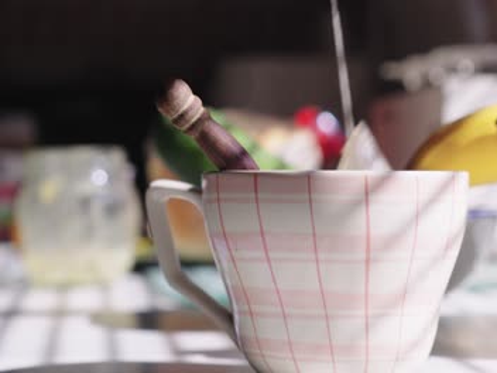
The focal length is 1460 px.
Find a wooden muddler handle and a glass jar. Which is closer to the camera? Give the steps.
Wooden muddler handle: at (202, 127), depth ≈ 55.9 cm
Glass jar: at (78, 215), depth ≈ 95.9 cm
Comparison: 55.9 < 95.9
Closer to the camera: wooden muddler handle
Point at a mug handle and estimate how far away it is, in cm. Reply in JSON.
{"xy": [171, 255], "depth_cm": 59.8}
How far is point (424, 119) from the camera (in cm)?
114.4
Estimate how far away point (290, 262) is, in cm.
54.0
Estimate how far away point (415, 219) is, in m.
0.541
